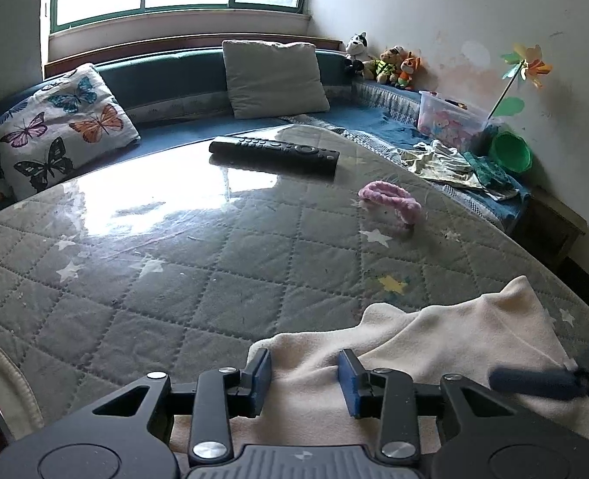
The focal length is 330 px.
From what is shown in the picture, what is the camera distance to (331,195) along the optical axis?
346mm

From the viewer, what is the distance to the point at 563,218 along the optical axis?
1178mm

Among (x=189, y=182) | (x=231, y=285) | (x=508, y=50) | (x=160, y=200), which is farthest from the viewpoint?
(x=508, y=50)

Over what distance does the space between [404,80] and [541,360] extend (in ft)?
6.769

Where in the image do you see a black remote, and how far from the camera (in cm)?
(274, 149), 39.3 cm

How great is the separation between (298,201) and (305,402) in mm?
222

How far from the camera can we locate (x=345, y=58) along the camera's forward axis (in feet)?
6.375

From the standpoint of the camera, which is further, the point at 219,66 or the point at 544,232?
the point at 219,66

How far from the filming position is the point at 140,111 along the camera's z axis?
1427 millimetres

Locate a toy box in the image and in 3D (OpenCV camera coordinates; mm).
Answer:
[450,118], at (792, -652, 1462)

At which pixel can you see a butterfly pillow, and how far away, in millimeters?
(59, 130), 982 millimeters

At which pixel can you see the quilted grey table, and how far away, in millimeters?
[172,278], 227 millimeters

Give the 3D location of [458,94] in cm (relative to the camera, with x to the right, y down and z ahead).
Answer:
(95.9, -89.8, 162.7)

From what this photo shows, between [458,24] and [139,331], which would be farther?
[458,24]

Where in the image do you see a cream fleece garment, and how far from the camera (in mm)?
[442,343], 169 mm

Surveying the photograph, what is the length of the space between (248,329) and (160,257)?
10.1 cm

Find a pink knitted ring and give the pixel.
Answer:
(390, 198)

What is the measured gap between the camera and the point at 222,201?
31.6 cm

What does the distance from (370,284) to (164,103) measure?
163.0 cm

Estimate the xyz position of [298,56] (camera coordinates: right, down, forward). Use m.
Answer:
(0.015, -1.069, 1.677)

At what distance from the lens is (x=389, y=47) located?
1.891 m

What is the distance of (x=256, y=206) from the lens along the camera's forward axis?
0.313 meters

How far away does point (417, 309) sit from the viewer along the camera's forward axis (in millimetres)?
224
